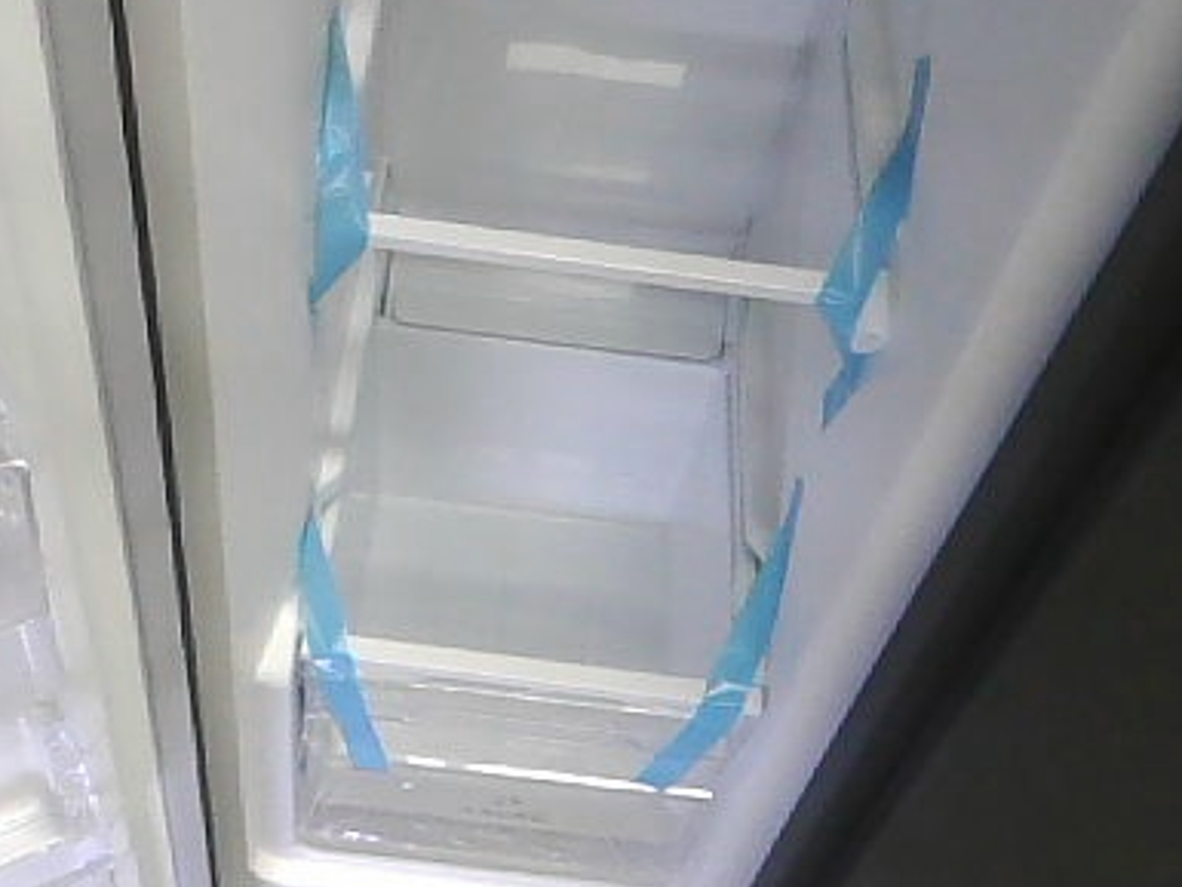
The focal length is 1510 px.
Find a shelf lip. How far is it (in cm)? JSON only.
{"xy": [400, 234], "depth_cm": 78.2}
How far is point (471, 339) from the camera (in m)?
1.193
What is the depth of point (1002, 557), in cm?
71.2
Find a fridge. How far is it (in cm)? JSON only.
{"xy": [216, 449], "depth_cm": 71.0}
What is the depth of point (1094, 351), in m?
0.624
